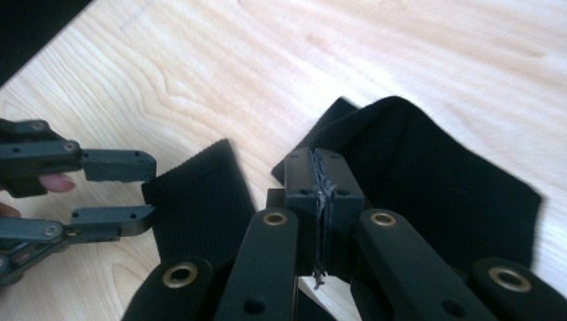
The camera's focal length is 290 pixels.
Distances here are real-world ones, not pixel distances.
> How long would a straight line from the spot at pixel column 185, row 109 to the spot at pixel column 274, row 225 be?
About 196 mm.
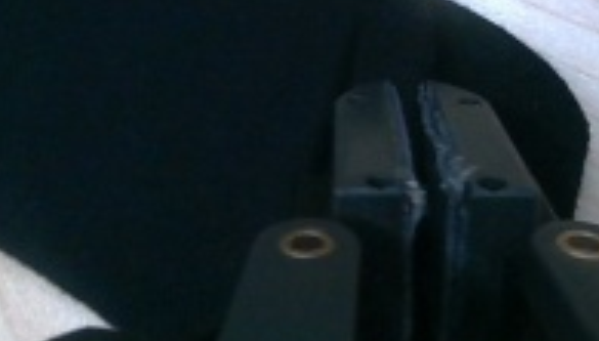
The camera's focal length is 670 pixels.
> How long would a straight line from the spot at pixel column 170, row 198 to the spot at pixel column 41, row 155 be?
About 32 mm.
